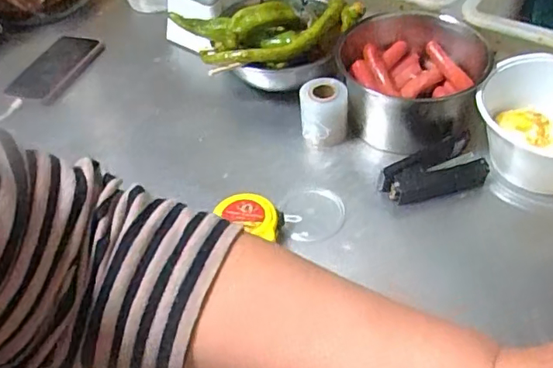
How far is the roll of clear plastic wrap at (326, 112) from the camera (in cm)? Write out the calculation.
Opposite edges: (323, 77), (323, 147)
True span: about 8.3 cm
Apparent span = 147 - 77 = 70 px
Focal length: about 540 px
Distance = focal length * true span / apparent span = 540 * 8.3 / 70 = 64.0 cm
